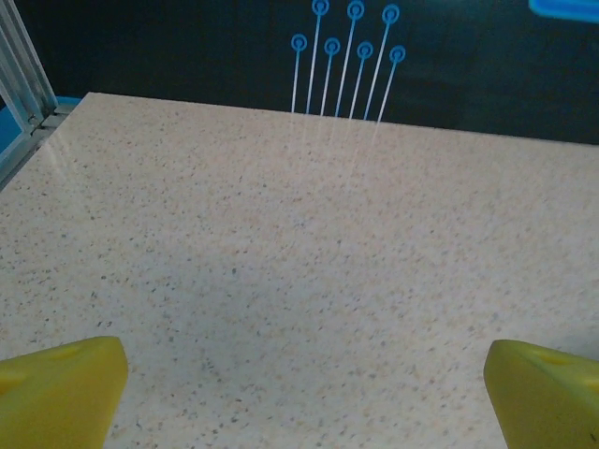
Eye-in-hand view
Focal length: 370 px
**How far does the spot at pixel [497, 404] lie from the point of view of this shot? Tell me briefly.**
Roughly 8.8cm.

**What's the distance between the spot at pixel [104, 157] and the spot at pixel [51, 151]? Tell me briefly.**
Looks like 5.6cm.

**Q: distance between the spot at pixel [274, 299] and the spot at pixel [368, 192]? Tell me briefly.**
Around 15.7cm.

